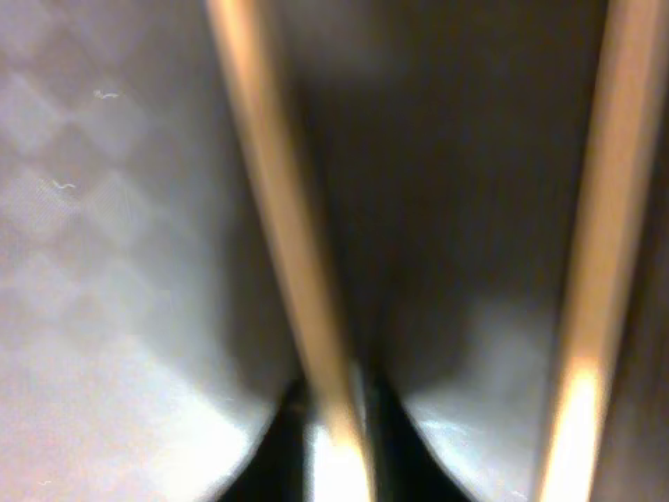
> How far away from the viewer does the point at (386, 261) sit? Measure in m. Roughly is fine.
approx. 0.09 m
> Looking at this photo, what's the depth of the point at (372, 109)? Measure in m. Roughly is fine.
approx. 0.08 m
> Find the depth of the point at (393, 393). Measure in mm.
approx. 95 mm
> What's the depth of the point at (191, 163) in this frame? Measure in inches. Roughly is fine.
approx. 3 in
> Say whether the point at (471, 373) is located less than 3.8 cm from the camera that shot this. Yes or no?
no
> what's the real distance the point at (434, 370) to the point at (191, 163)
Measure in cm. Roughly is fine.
approx. 6 cm
